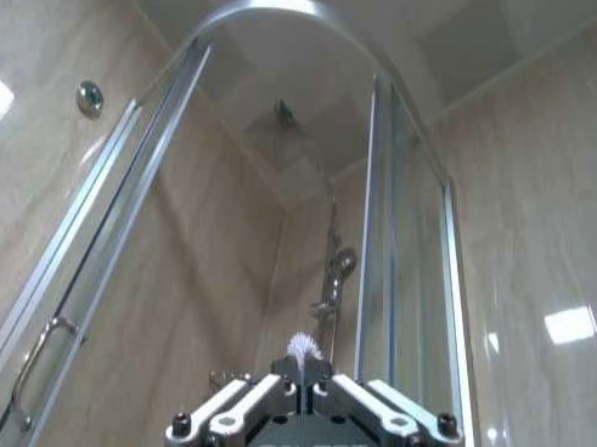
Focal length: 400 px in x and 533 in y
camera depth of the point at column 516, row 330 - 1.12 m
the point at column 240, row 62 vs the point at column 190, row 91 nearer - the point at column 190, row 91
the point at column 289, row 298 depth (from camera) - 1.80 m
